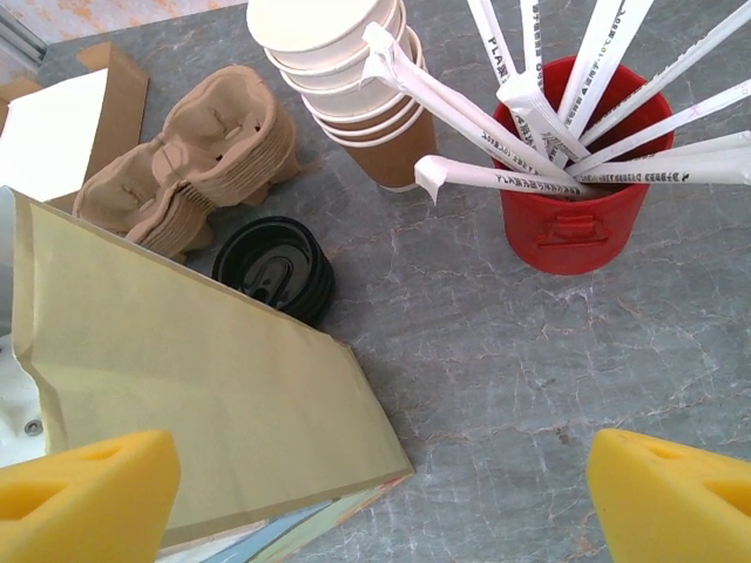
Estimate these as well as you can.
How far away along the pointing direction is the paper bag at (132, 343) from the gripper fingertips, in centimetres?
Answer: 5.0
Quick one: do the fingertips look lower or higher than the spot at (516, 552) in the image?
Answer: higher
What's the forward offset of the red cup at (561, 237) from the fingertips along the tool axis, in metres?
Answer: 0.185
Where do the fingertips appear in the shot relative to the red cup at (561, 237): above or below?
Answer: below
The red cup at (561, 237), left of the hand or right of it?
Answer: right
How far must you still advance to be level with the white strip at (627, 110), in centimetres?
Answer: 20.3
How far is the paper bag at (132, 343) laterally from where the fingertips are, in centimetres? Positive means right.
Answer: -7.8
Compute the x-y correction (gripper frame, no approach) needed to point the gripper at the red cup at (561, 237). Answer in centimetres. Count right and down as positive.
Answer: +10.7, +2.5
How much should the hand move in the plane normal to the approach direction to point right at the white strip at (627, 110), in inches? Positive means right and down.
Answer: +5.5, -1.8
